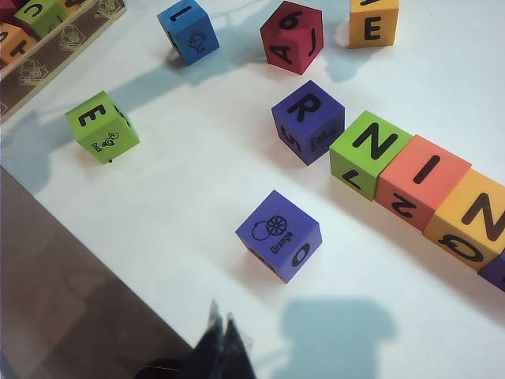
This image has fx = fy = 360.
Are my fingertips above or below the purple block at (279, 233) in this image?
Below.

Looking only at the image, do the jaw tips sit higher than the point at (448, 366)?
Yes.

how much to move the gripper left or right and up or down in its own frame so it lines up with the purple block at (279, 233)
Right 2.4cm, down 10.8cm.

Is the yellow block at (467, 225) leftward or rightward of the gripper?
Right.

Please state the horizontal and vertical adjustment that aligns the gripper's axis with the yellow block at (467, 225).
Right 16.5cm, down 8.5cm.

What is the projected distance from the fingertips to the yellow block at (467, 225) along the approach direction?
About 15.9cm.

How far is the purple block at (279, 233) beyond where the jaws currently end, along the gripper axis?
About 17.5cm.

